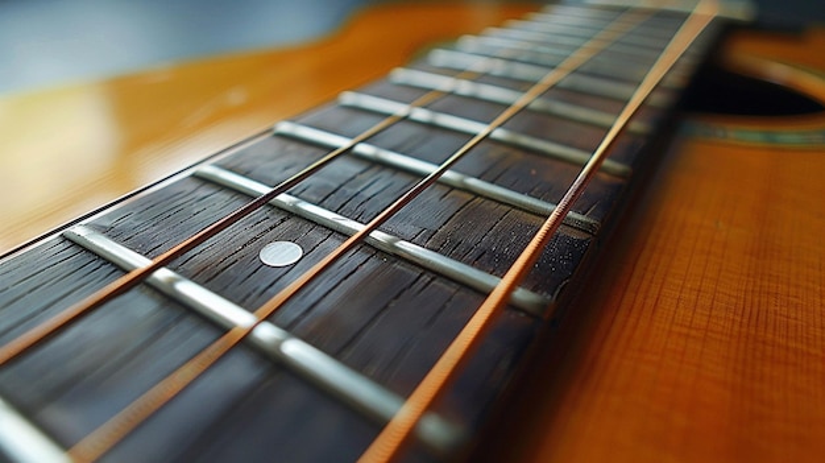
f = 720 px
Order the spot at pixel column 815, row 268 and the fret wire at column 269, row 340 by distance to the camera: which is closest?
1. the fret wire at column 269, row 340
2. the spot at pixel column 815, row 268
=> 1
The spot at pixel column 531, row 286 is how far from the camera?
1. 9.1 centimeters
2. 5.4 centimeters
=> 1
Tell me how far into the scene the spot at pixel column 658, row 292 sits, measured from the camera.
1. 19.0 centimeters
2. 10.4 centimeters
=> 2
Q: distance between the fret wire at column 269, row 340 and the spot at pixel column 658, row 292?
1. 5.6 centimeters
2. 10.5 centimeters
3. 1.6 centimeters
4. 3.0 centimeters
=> 1
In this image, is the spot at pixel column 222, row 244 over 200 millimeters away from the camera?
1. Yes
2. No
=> 2
